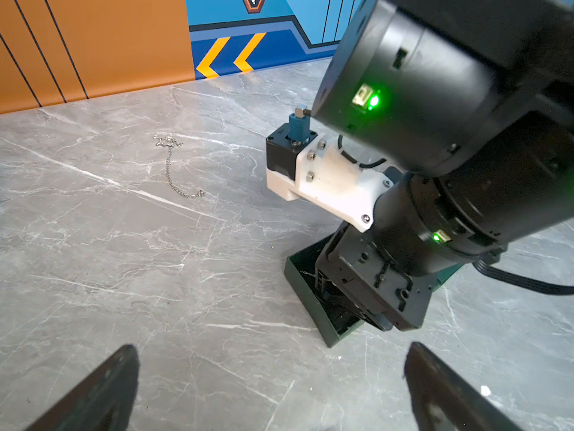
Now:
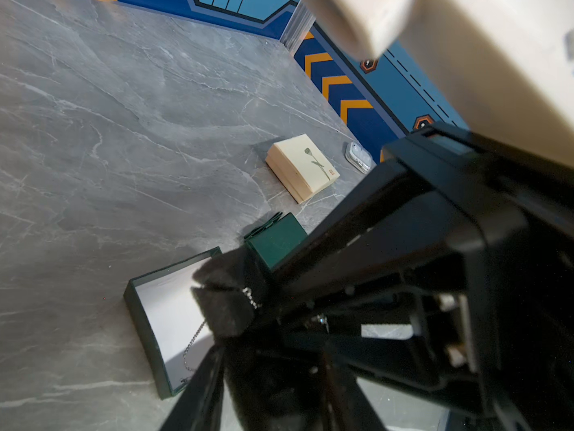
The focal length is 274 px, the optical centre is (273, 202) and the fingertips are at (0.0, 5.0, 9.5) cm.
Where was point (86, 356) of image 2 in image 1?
[265, 304]
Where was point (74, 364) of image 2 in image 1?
[259, 309]
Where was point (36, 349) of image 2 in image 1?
[236, 296]
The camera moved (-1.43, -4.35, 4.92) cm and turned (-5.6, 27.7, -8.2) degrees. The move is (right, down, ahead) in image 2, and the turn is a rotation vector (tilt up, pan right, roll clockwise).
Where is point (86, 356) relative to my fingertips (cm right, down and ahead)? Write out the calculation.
In image 1: (265, 304)
Lens distortion: small
With the camera's turn undone = (265, 304) rotated by (5.6, -27.7, 8.2) degrees = (106, 275)
Parallax in y = 275 - 356 = -81 px
Pixels from centre = 275 - 202 = 73 px
Depth = (focal length × move down - pixels from centre × move ahead) / parallax = (274 × (-4.35) - 73 × 4.92) / (-81) = (-1191.9 - 359.16) / (-81) = -1551.06 / (-81) = 19.1 cm
Right of the camera ≈ -13.1 cm
Down from the camera ≈ 10.1 cm
From the fingertips = (right, down, depth) - fingertips = (-13.1, 10.1, 19.1) - (0.0, 5.0, 9.5) = (-13.1, 5.1, 9.6) cm
Between the fingers? no
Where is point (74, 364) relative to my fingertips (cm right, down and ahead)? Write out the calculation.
In image 1: (259, 309)
Lens distortion: small
With the camera's turn undone = (259, 309) rotated by (5.6, -27.7, 8.2) degrees = (98, 280)
Parallax in y = 280 - 364 = -84 px
Pixels from centre = 280 - 202 = 78 px
Depth = (focal length × move down - pixels from centre × move ahead) / parallax = (274 × (-4.35) - 78 × 4.92) / (-84) = (-1191.9 - 383.76) / (-84) = -1575.66 / (-84) = 18.8 cm
Right of the camera ≈ -13.7 cm
Down from the camera ≈ 10.5 cm
From the fingertips = (right, down, depth) - fingertips = (-13.7, 10.5, 18.8) - (0.0, 5.0, 9.5) = (-13.7, 5.5, 9.3) cm
Between the fingers? no
